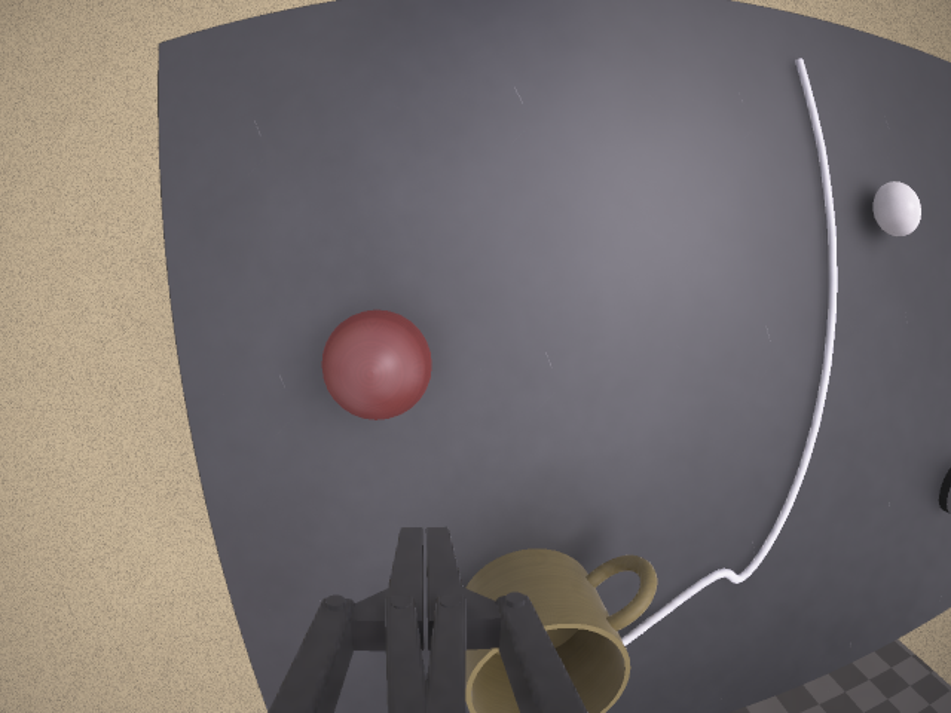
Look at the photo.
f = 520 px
Closer to the jaws, the ball seen at (376, 364) or is it the mug seen at (560, 608)? It's the ball.
Tell me the along-axis distance from the gripper's tips to the ball seen at (896, 208). 11.2 cm.
What's the left-right, up-down, front-back correction to get the jaws on point (176, 138)? Shift 15.3 cm to the left, 17.0 cm up and 15.5 cm forward.
Would a 33 cm advance of the TCP along its approach vector fall short of point (415, 483)? No
What is the depth gap between the gripper fingertips and point (678, 637), along the approach direction only? Looks like 14.2 cm.
Does the ball seen at (896, 208) appear on the right-hand side relative to the gripper? Yes
